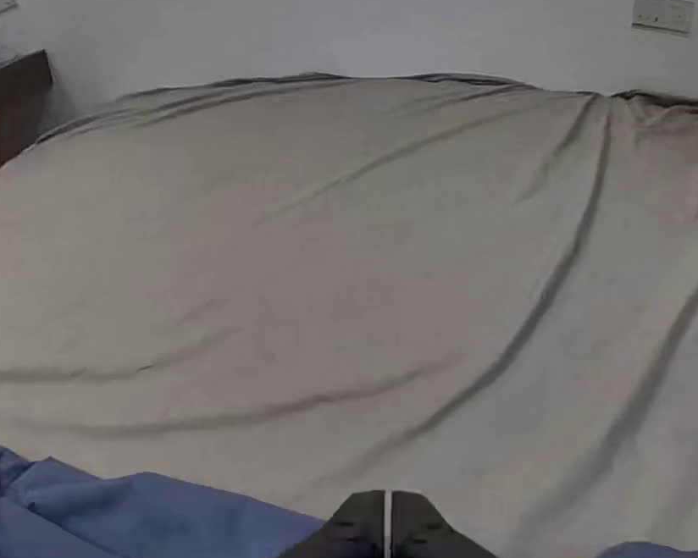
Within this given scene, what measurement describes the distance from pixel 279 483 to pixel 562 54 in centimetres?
128.0

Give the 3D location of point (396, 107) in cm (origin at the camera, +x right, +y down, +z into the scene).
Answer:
(10.2, -39.1, 104.8)

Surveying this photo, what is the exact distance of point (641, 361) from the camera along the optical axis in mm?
387

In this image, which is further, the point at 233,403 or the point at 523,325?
the point at 523,325

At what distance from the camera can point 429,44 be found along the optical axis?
1.226 metres

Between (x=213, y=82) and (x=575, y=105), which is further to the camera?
(x=213, y=82)

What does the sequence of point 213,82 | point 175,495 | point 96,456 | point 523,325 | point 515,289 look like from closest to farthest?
1. point 175,495
2. point 96,456
3. point 523,325
4. point 515,289
5. point 213,82

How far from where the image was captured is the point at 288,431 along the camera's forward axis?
1.214ft

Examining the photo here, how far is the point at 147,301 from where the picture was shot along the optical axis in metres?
0.530

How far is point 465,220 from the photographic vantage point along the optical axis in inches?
24.19

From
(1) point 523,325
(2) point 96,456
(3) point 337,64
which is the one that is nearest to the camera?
(2) point 96,456

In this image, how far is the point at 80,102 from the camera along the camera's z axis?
61.45 inches

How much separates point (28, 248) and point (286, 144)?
501 mm

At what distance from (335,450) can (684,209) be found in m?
0.621

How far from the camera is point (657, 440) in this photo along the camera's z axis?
0.320 m

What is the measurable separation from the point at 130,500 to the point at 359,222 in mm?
442

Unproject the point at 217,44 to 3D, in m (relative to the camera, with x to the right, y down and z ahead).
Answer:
(-0.414, -0.722, 1.352)

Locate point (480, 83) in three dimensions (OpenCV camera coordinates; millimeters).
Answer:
(353, -541, 1225)

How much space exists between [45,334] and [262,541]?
0.395 metres

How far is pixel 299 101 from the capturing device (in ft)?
3.783

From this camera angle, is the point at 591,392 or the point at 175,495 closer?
the point at 175,495

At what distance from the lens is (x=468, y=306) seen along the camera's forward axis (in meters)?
0.476

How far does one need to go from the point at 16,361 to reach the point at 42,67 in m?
1.532
